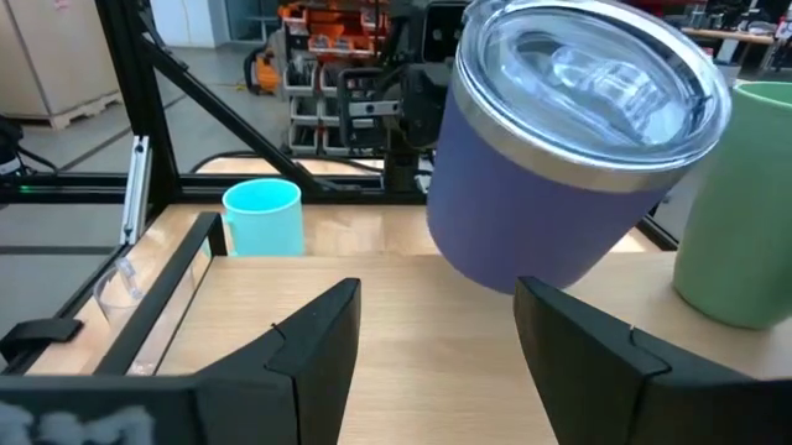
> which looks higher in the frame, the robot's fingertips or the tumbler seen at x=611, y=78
the tumbler seen at x=611, y=78
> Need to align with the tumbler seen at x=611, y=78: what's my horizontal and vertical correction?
right: 7.8cm, then up: 5.4cm
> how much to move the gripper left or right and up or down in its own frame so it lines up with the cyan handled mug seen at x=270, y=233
left: 15.0cm, then down: 10.7cm
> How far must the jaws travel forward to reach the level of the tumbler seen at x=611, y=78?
8.0cm
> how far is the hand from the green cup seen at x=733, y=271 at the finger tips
19.6cm
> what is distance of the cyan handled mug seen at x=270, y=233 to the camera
43.8cm
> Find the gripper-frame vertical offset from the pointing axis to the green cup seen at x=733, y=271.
down: 4.2cm
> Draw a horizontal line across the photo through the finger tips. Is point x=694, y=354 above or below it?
below
